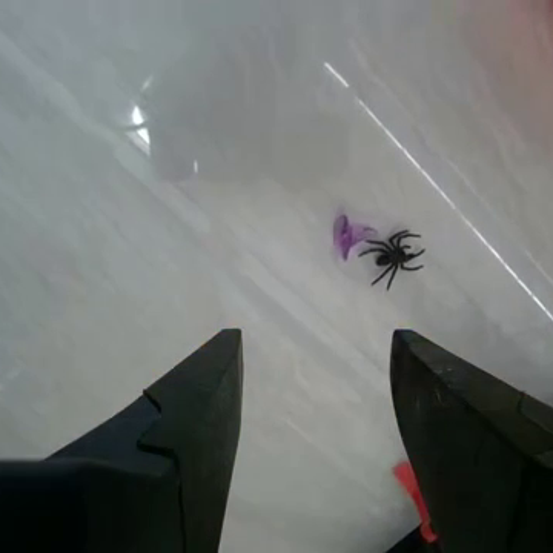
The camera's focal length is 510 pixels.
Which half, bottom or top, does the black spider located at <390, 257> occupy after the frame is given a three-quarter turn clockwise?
top
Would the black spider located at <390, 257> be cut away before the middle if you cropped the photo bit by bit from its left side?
no
